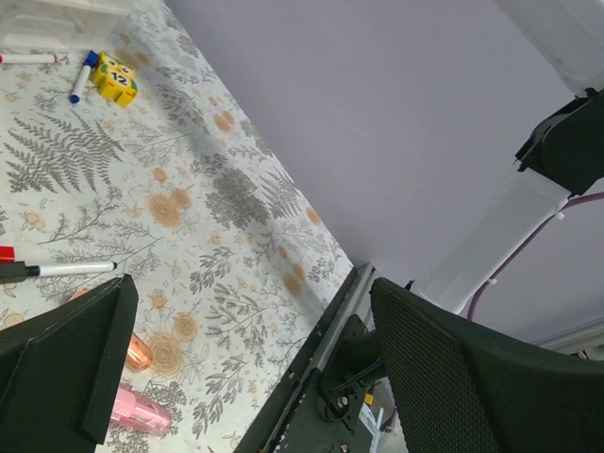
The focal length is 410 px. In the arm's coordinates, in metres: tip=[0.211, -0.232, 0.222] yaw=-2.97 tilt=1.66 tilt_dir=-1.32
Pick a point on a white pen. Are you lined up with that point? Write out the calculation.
White pen: at (6, 273)
Where the gripper would land if lowered vertically: (21, 438)
Error right in the image ≈ -0.058 m
Error up in the image ≈ 0.095 m
Image right, in the arm's axes = (cos(yaw), sin(yaw)) = (cos(-2.97), sin(-2.97)) = (-0.985, -0.171)
Image up, in the arm's axes = (-sin(yaw), cos(yaw)) = (0.171, -0.985)
Move = error right × image right + error up × image up = -0.058 × (-0.985, -0.171) + 0.095 × (0.171, -0.985) = (0.073, -0.084) m
Target = tip + move = (0.211, -0.232) + (0.073, -0.084) = (0.284, -0.316) m
Distance to move = √(0.073² + (-0.084)²) = 0.111 m
Lined up (within 0.02 m)? 0.111 ≥ 0.02, so no
